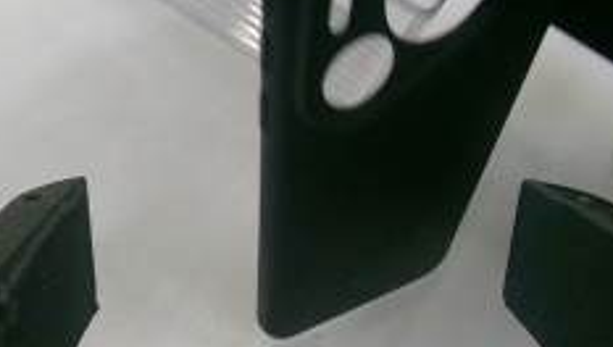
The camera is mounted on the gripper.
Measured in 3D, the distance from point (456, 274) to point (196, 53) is 17.6 cm.
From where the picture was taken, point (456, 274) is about 28.1 cm away.
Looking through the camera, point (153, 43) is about 30.3 cm away.
